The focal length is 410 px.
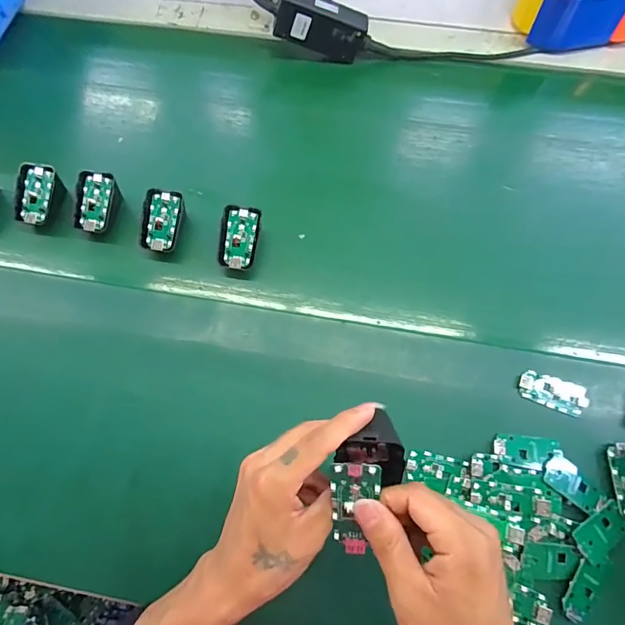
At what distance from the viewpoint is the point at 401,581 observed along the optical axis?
23.6cm

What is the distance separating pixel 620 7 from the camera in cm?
55.6

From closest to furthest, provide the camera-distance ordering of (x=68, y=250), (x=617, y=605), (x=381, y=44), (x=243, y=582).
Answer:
(x=243, y=582) < (x=617, y=605) < (x=68, y=250) < (x=381, y=44)

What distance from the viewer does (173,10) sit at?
608 millimetres

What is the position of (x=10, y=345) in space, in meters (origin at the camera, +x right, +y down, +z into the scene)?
(-0.332, 0.037, 0.427)

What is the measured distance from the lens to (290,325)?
437 mm

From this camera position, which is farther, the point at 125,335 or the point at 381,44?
the point at 381,44

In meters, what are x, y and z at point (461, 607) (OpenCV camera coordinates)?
(0.080, 0.161, 0.224)

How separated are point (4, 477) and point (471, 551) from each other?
0.417 m

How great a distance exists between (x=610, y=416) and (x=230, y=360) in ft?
1.266

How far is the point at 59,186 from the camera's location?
0.479 metres

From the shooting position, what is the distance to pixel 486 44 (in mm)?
585

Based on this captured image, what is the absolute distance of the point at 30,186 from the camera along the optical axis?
46.2cm

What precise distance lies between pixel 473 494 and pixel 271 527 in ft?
0.720

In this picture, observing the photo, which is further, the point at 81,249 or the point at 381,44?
the point at 381,44

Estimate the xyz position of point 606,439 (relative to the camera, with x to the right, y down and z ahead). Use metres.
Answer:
(0.284, 0.125, 0.416)

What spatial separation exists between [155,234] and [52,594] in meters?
0.636

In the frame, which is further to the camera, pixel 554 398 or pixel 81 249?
pixel 81 249

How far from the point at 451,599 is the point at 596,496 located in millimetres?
254

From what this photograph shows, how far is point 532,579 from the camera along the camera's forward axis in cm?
37.1

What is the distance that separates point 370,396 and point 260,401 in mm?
112

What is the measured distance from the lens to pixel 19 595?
2.046 ft

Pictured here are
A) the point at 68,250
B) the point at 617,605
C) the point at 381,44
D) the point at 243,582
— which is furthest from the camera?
the point at 381,44
